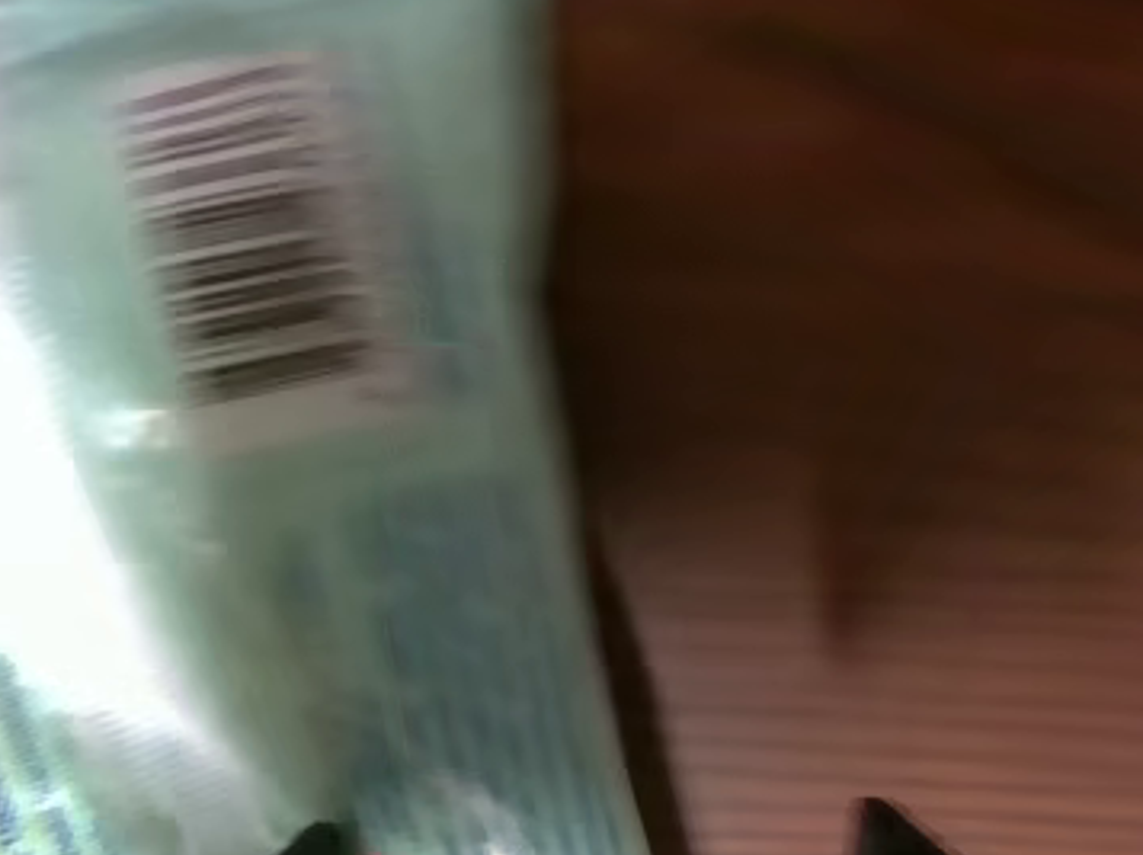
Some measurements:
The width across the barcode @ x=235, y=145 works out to 17 mm.
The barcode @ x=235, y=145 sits 89 mm from the camera.
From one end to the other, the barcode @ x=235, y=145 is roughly 28 mm.
